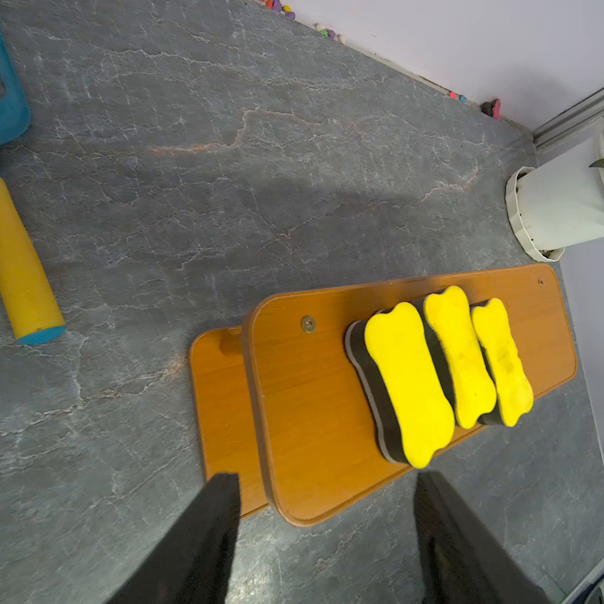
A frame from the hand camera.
**Question:** What's the distance from the claw tips to the yellow handle seen at (16,254)?
**Answer:** 22.9cm.

